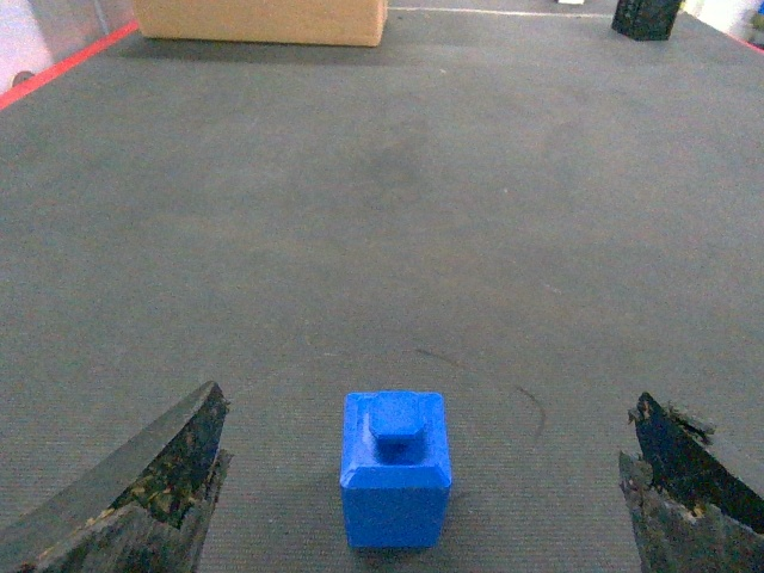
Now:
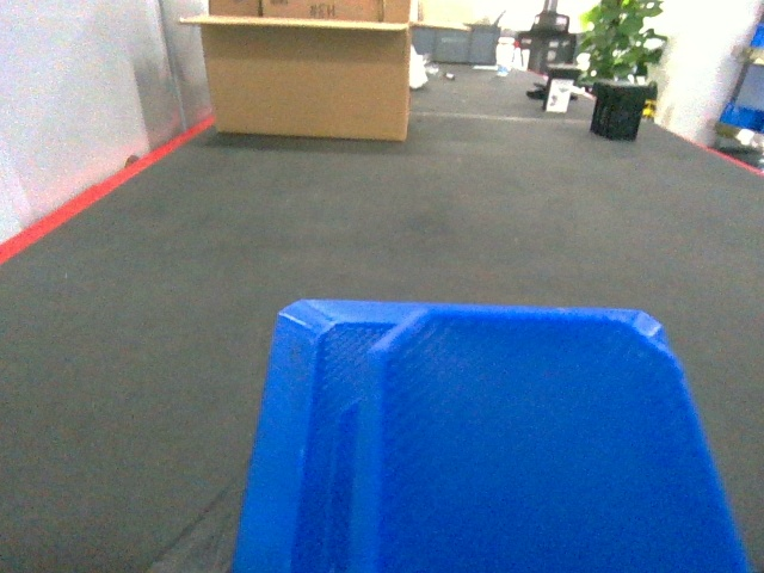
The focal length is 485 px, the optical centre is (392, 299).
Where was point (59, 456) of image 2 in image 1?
out of view
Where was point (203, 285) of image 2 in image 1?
[57, 276]
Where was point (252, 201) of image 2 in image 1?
[163, 136]
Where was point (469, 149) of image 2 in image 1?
[459, 56]
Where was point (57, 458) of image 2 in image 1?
out of view
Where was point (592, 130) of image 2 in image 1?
[615, 28]
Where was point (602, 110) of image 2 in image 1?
[628, 1]
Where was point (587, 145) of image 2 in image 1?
[609, 47]
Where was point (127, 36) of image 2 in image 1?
out of view
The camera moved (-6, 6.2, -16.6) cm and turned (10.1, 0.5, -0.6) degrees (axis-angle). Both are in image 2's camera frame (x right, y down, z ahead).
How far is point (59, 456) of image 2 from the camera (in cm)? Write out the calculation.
In image 1: out of view, so can't triangulate
Depth ≈ 34.7 cm
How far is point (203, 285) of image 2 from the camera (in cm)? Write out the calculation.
In image 1: (57, 276)
Lens distortion: small
Corrected for the turn = (57, 276) rotated by (-10.1, -0.5, 0.6) degrees = (48, 358)
Parallax in x = 48 - 203 = -155 px
Pixels from centre = 48 - 392 = -344 px
Depth = (focal length × move right - pixels from centre × move ahead) / parallax = (485 × (-6) - (-344) × (-16.6)) / (-155) = (-2910 - 5710.4) / (-155) = -8620.4 / (-155) = 55.6 cm
